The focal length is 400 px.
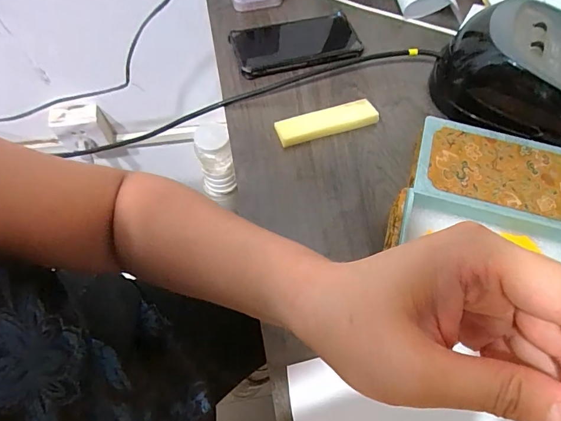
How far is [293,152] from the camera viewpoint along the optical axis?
0.462 meters

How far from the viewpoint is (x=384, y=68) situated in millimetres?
525

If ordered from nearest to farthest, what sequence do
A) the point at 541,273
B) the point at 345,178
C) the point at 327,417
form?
1. the point at 541,273
2. the point at 327,417
3. the point at 345,178

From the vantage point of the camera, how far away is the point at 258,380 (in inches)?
30.25

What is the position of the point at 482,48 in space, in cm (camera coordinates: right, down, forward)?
(22.7, -18.2, 43.7)

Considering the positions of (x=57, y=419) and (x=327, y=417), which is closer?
(x=57, y=419)

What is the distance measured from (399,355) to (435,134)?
351mm

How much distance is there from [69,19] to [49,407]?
0.615 metres

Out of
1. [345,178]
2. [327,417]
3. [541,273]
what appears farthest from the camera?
[345,178]

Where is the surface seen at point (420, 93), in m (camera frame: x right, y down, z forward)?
(0.178, -0.148, 0.497)

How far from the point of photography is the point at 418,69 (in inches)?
20.25

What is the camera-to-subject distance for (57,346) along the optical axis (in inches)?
10.15

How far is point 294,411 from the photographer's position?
0.325m

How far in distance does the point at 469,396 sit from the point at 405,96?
43.9 cm

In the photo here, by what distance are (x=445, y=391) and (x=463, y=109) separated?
1.372 ft

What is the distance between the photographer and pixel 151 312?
0.473m

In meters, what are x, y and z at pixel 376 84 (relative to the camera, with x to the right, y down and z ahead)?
(0.129, -0.168, 0.529)

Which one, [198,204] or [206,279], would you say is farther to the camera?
[198,204]

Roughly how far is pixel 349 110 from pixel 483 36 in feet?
0.548

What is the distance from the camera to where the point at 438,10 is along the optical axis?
575 millimetres

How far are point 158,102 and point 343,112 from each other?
0.440 m

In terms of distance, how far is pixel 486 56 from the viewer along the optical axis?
43.4 centimetres

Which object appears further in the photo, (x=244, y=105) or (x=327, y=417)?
(x=244, y=105)
